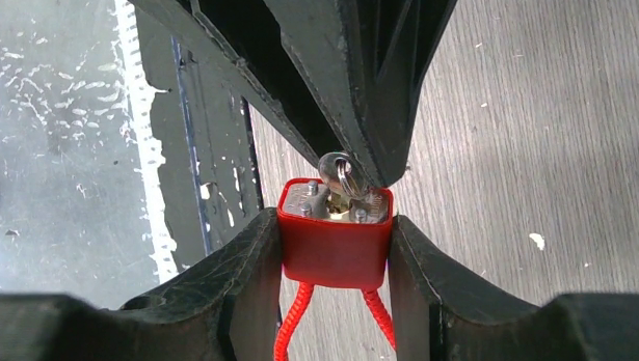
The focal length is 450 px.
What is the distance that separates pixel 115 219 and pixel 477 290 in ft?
1.390

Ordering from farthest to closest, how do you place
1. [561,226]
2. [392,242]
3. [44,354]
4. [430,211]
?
[430,211] → [561,226] → [392,242] → [44,354]

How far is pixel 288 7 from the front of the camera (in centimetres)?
7.3

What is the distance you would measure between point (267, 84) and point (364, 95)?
0.99 inches

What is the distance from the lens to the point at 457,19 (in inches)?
10.18

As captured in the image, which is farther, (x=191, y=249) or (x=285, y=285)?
(x=191, y=249)

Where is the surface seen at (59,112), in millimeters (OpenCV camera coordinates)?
(-265, -70, 472)

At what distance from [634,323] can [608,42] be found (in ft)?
0.789

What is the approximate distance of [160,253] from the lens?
413mm

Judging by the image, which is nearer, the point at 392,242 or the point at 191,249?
the point at 392,242

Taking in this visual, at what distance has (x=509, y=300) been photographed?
77mm

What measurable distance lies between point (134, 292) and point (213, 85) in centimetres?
21.7

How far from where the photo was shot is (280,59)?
105mm

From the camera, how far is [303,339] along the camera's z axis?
13.49 inches

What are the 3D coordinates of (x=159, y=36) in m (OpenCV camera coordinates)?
(-0.135, -0.122, 0.386)

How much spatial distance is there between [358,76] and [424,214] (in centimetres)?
20.9

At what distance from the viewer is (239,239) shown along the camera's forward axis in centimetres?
11.8

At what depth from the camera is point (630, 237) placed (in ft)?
0.735

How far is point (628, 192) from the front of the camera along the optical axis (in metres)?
0.222

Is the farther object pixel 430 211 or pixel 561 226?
pixel 430 211

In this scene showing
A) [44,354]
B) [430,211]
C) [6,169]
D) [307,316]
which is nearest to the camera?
[44,354]

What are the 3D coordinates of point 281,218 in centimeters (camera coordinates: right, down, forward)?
(-1.1, 1.1, 13.4)

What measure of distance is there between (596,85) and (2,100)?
0.592 metres
